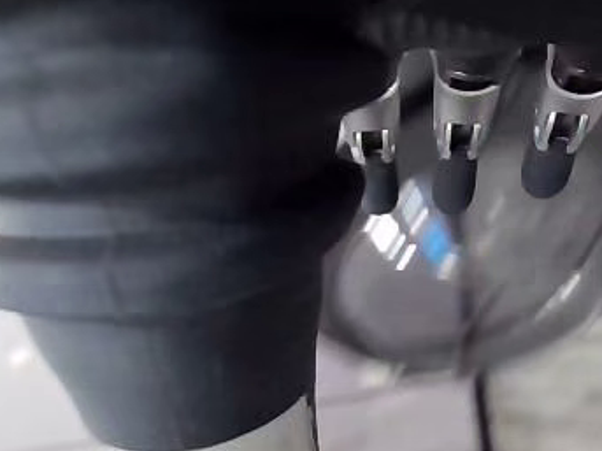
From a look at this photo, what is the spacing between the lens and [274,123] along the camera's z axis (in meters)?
0.05

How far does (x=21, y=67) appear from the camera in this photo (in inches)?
1.75

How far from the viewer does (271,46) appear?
0.145 ft

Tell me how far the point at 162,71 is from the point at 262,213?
16mm

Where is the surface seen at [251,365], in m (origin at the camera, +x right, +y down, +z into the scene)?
(-0.006, 0.017, 0.064)

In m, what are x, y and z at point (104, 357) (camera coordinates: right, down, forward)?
(-0.022, 0.015, 0.063)

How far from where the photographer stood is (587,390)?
37.28 inches

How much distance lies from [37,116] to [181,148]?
1.1cm

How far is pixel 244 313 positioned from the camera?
6.0 cm

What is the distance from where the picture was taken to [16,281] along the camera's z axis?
5.9 centimetres

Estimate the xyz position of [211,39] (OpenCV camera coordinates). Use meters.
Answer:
(-0.006, -0.013, 0.042)

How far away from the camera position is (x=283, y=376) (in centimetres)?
6.7

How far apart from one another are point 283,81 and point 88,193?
20mm

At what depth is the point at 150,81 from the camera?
4.4 cm

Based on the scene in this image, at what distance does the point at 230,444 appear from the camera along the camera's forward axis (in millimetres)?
69
